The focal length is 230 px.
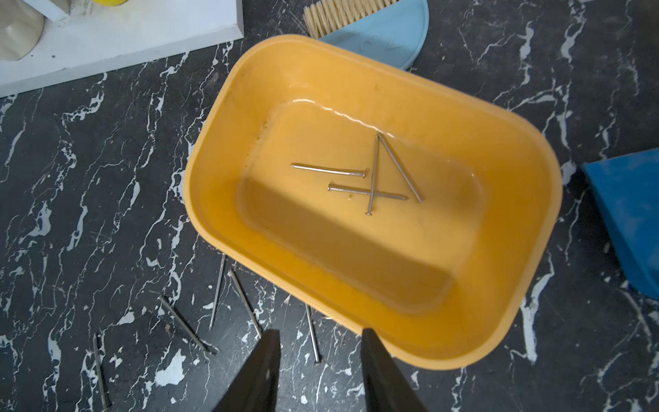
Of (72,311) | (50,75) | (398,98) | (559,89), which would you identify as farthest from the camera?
(50,75)

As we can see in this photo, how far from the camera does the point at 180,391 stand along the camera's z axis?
0.770 feet

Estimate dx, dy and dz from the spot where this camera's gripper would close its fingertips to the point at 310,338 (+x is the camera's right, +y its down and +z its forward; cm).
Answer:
(-0.9, 6.5, 12.5)

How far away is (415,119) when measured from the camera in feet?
0.626

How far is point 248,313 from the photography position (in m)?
0.232

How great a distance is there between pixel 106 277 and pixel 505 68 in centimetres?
46.5

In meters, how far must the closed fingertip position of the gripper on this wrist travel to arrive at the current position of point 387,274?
0.130

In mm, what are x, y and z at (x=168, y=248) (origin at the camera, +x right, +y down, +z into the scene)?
(-167, 41, 254)

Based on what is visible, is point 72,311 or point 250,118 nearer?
point 250,118

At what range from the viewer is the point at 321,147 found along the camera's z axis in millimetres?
234

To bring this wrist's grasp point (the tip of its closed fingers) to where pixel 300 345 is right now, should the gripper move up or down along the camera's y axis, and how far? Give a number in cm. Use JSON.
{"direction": "down", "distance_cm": 7.2}

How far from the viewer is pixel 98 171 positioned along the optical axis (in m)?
0.281

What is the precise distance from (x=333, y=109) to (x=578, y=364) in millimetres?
290

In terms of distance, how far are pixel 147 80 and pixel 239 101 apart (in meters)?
0.177

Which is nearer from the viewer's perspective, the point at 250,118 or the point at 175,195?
the point at 250,118

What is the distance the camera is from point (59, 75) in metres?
0.287

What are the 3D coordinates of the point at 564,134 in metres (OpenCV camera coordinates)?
(0.217, -0.061, 0.205)

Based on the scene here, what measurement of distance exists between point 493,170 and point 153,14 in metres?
0.389

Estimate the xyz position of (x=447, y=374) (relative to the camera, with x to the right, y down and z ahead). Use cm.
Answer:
(11.0, 13.4, 19.9)

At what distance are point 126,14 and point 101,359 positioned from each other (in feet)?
1.217

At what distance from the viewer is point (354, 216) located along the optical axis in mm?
221

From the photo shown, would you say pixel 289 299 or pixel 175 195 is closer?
pixel 289 299

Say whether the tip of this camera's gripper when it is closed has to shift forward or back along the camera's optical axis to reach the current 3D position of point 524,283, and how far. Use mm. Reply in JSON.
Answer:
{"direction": "forward", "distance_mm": 43}

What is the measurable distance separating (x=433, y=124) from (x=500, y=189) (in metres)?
0.072

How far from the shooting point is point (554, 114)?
208 mm

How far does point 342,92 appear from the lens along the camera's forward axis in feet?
0.681

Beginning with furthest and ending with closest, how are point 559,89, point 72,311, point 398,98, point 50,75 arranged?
point 50,75
point 72,311
point 559,89
point 398,98
